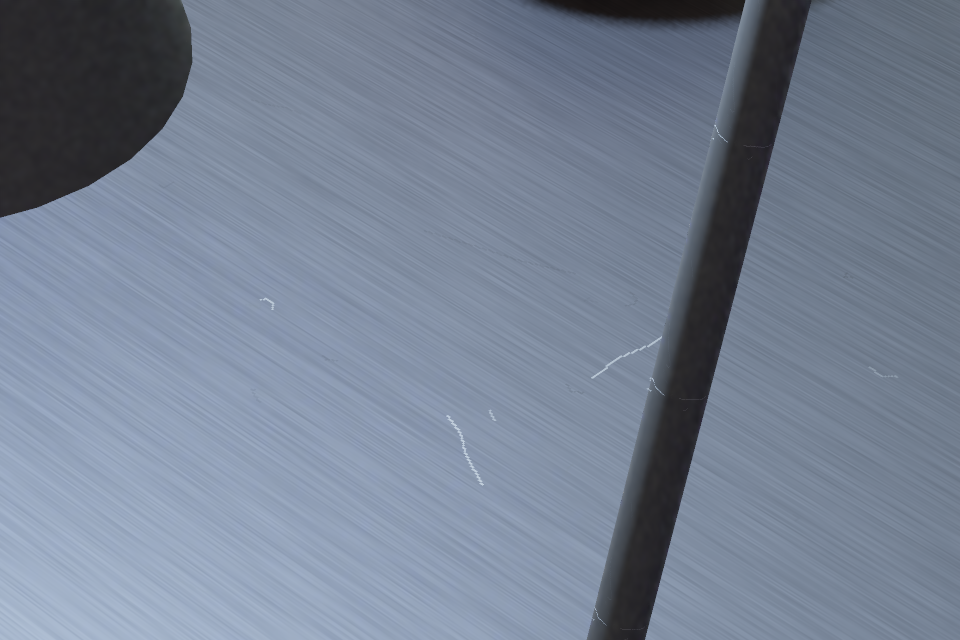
<question>Which is at less depth: pixel <33, 154> or pixel <781, 599>?</question>
<answer>Pixel <33, 154>.</answer>
<question>Camera-to-pixel <640, 601> range? Roughly is fine.</question>
<answer>Approximately 79 centimeters.</answer>
<question>Work out how far pixel <151, 390> is from the camera's viewpoint. Roughly is fine.</question>
<answer>Approximately 101 centimeters.</answer>
